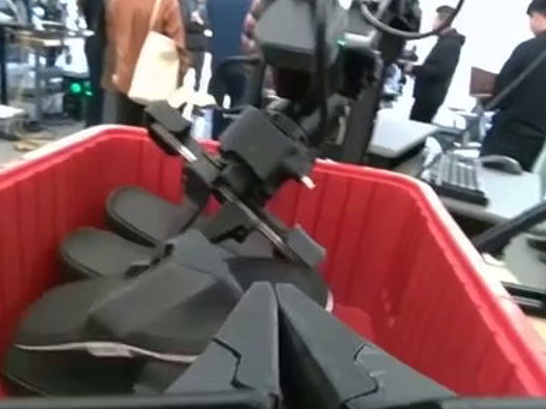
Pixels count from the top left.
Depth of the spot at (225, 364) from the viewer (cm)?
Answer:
6.5
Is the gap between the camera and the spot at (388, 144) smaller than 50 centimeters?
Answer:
No
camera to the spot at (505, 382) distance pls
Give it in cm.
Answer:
28.2
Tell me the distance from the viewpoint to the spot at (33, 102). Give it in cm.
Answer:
429.5
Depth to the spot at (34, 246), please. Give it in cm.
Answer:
43.7
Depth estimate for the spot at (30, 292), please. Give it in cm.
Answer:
44.0
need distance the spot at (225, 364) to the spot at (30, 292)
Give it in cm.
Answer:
44.9
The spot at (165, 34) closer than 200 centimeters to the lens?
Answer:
No
